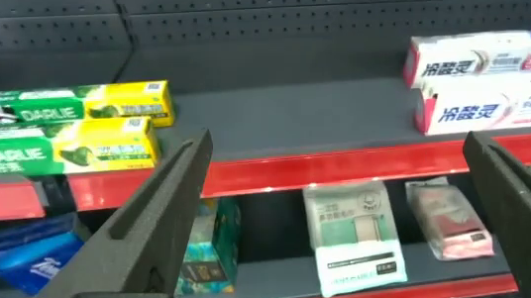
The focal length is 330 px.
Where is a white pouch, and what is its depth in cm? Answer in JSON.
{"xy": [353, 240], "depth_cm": 64.0}
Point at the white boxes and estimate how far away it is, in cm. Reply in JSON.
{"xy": [504, 98], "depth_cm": 34.6}
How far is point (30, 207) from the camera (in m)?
0.333
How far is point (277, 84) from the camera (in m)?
0.454
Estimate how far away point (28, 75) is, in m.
0.464
